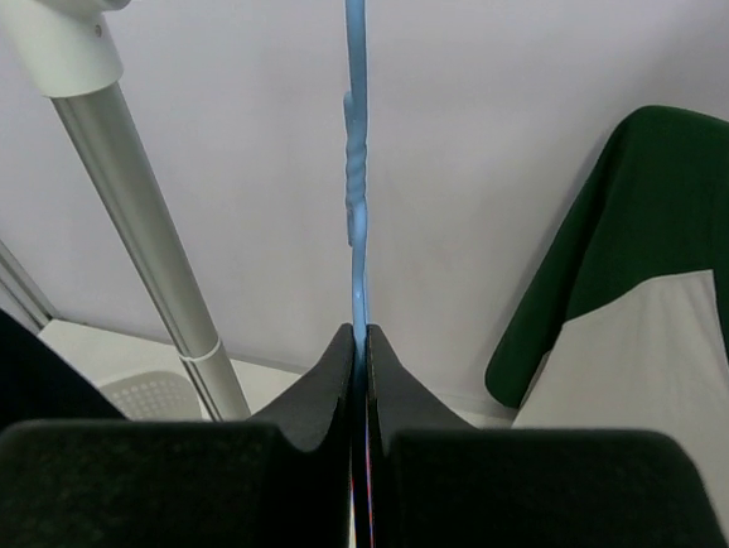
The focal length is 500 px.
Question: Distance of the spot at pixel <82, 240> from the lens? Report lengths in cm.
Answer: 63 cm.

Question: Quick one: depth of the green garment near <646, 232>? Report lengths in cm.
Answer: That's 29 cm.

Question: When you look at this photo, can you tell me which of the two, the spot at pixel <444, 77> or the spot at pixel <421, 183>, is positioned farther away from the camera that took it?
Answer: Probably the spot at pixel <421, 183>.

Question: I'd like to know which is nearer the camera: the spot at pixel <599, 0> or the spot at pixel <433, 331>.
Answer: The spot at pixel <599, 0>, by the look of it.

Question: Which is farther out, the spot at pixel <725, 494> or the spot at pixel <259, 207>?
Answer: Farther: the spot at pixel <259, 207>

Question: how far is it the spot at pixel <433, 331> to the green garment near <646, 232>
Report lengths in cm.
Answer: 30 cm or so.

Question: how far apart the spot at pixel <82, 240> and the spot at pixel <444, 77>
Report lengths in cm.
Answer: approx 51 cm

